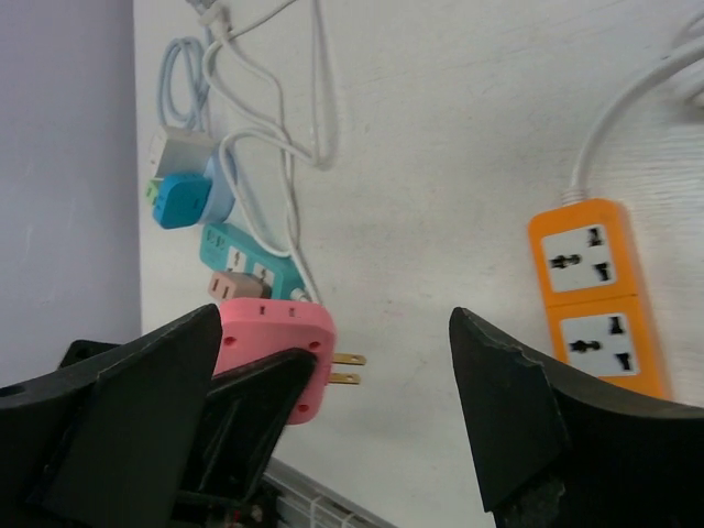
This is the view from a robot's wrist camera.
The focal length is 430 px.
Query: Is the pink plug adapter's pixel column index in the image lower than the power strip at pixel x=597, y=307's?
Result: yes
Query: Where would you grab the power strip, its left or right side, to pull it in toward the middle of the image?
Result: left
